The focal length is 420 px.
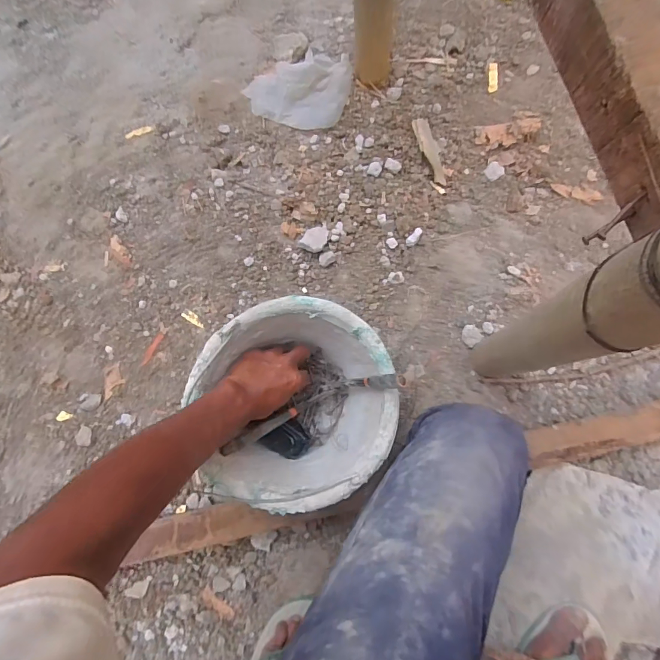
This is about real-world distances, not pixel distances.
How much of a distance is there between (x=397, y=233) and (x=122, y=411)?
0.54 m

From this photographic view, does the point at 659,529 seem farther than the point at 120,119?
No

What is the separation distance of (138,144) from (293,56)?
1.052 ft

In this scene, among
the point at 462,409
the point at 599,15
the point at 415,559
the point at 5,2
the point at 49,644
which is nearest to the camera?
the point at 49,644

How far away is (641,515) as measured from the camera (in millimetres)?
596

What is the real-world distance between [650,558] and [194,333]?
2.462 feet

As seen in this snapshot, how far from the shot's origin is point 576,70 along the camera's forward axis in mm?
286

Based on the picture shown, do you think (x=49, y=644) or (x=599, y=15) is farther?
(x=599, y=15)

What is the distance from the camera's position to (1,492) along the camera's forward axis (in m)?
0.67

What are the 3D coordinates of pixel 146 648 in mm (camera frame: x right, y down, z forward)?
(-270, 469, 618)

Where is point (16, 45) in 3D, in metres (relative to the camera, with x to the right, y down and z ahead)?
(-0.600, -0.544, 0.802)

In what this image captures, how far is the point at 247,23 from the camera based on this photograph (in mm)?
781

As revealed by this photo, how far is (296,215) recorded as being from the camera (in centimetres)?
70.7

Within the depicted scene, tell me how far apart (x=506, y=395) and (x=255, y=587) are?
48.8cm

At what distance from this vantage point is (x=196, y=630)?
2.046ft

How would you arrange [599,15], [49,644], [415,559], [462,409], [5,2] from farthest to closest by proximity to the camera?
[5,2]
[462,409]
[415,559]
[599,15]
[49,644]

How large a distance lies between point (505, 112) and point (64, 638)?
0.86 m

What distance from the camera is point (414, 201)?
714 millimetres

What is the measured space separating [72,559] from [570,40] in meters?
0.48

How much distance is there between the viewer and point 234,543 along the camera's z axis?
2.139ft

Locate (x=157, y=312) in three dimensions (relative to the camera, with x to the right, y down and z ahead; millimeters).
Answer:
(-292, -30, 708)

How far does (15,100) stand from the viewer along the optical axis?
76.7 centimetres
